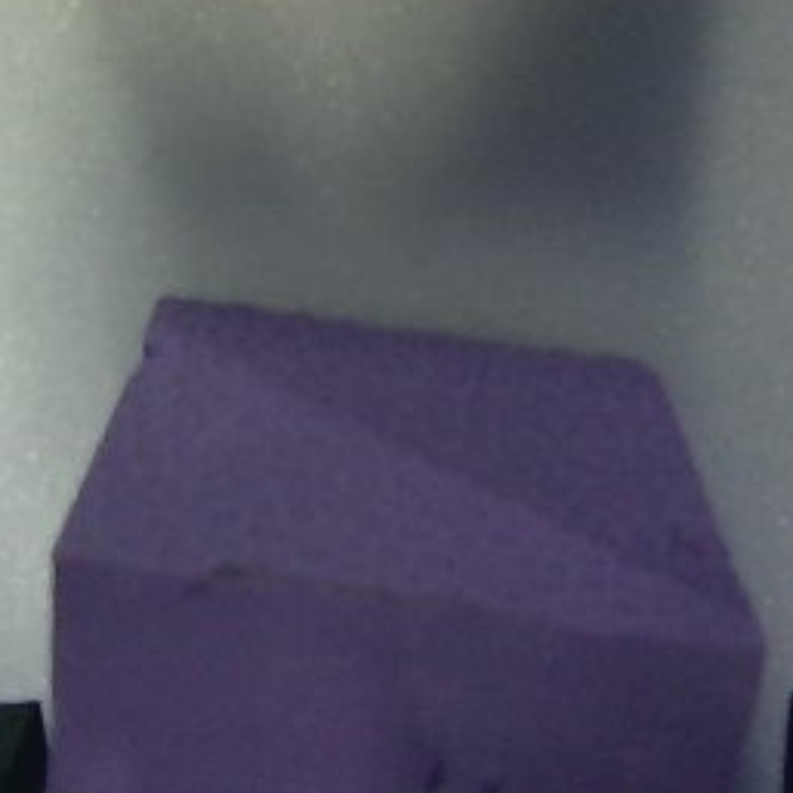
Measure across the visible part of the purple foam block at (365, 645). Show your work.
Real size ≈ 5.9 cm
Opposite edges: (52, 635), (764, 658)
Size in the image = √((764 - 52)² + (658 - 635)²) = 712 px
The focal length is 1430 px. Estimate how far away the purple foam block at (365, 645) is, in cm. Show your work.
Distance = focal length · real size / size in the image = 1430 · 5.9 / 712 = 11.8 cm
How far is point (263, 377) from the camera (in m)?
0.16
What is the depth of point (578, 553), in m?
0.13
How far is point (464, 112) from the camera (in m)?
0.17
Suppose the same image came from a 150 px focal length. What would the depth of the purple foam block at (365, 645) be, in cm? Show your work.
Distance = focal length · real size / size in the image = 150 · 5.9 / 712 = 1.2 cm
